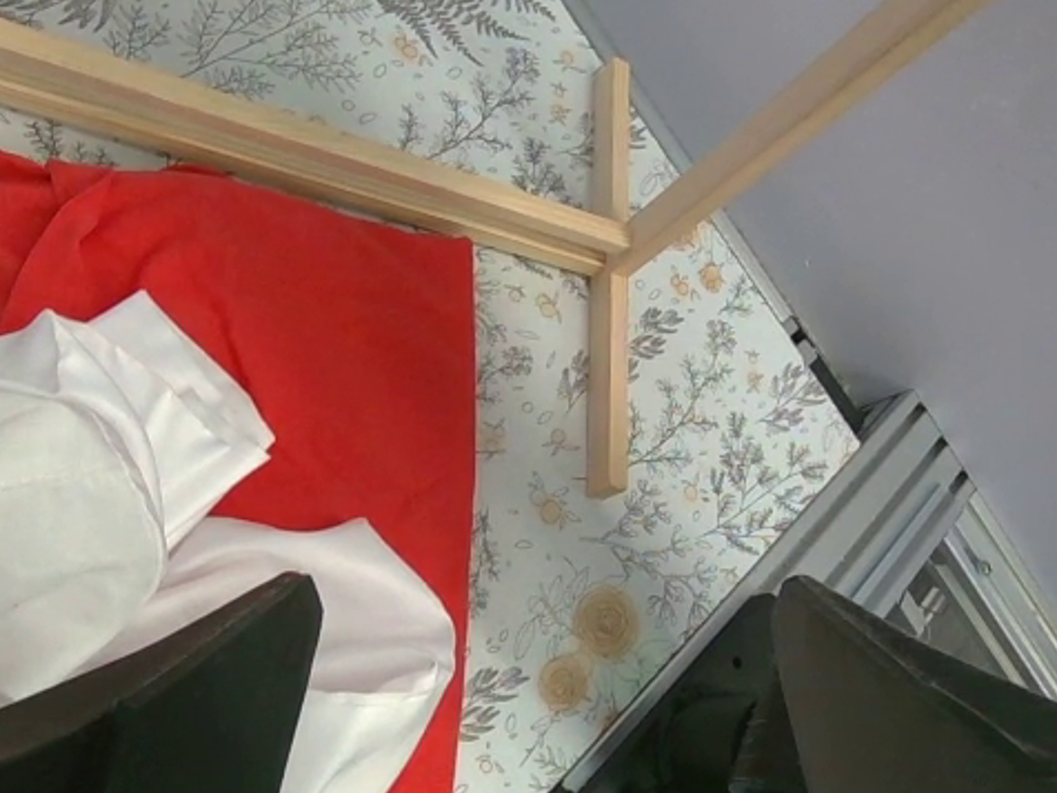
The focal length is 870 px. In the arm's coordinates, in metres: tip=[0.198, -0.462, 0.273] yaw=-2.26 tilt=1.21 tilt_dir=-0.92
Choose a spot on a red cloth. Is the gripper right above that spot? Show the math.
Red cloth: at (340, 314)
Spot straight below the gripper: (239, 670)
Error right in the picture ≈ 0.026 m
Error up in the picture ≈ 0.162 m
Picture right, in the arm's axes = (cos(yaw), sin(yaw)) = (cos(-2.26), sin(-2.26)) = (-0.636, -0.772)
Picture up, in the arm's axes = (-sin(yaw), cos(yaw)) = (0.772, -0.636)
Move = error right * picture right + error up * picture up = 0.026 * (-0.636, -0.772) + 0.162 * (0.772, -0.636) = (0.109, -0.123) m
New position = tip + move = (0.198, -0.462) + (0.109, -0.123) = (0.307, -0.585) m
Length of the move = sqrt(0.109^2 + (-0.123)^2) = 0.164 m
Lined up (within 0.02 m)? 0.164 >= 0.02, so no
